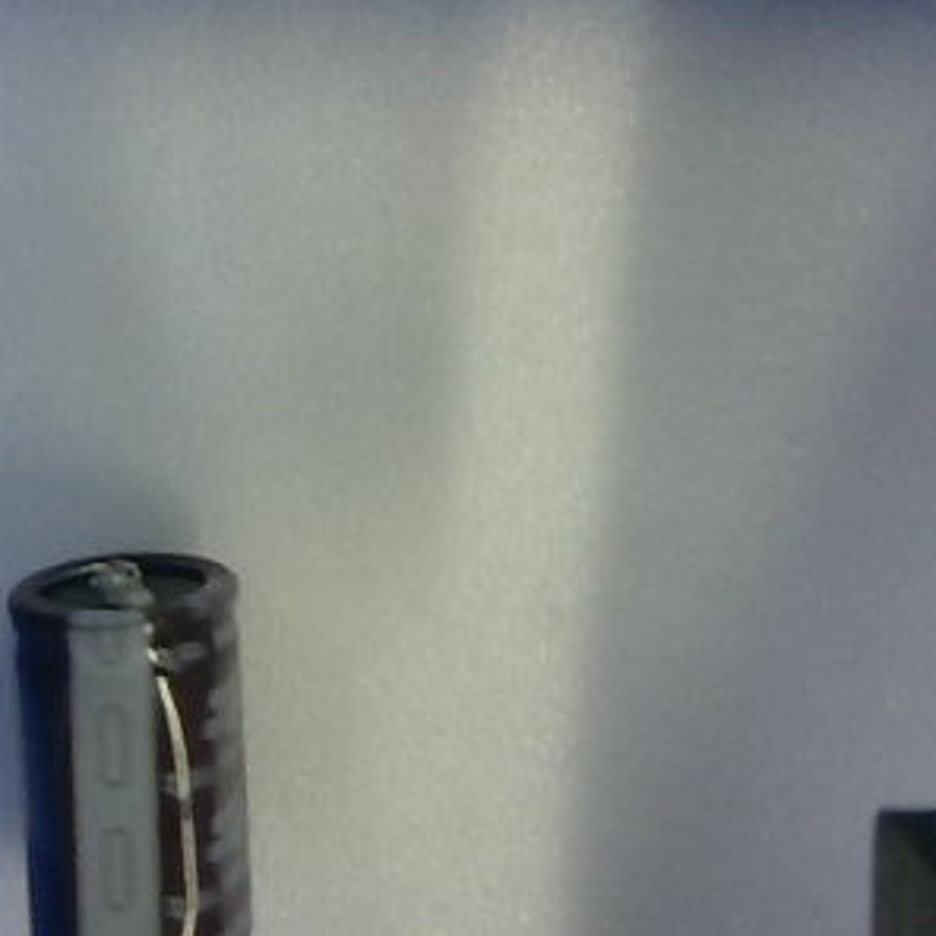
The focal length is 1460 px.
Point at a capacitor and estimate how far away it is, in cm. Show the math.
Pixel: (128, 634)
Endpoints: (25, 781), (243, 771)
Size in pixels = sqrt((243 - 25)**2 + (781 - 771)**2) = 218 px
Actual size ~ 3.1 cm
Distance = focal length * actual size / size in pixels = 1460 * 3.1 / 218 = 20.8 cm
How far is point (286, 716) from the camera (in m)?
0.223
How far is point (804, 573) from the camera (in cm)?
21.5
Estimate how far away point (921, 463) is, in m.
0.212
